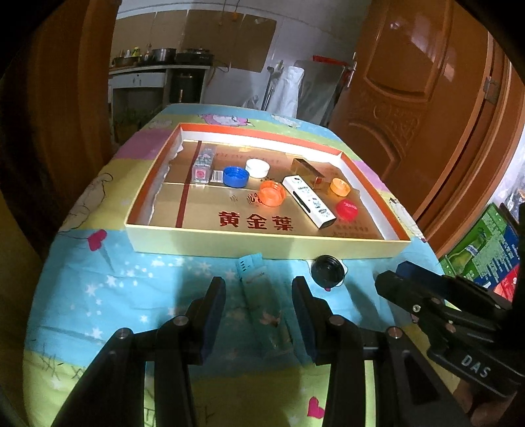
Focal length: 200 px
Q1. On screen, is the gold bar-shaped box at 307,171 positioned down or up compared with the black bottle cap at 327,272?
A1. Up

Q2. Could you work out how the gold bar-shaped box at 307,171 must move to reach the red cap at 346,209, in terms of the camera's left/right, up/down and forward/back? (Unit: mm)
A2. Right 45 millimetres, down 54 millimetres, back 24 millimetres

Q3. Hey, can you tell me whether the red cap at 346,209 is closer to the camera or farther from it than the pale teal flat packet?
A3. Farther

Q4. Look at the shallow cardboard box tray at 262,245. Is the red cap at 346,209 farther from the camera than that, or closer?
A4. Farther

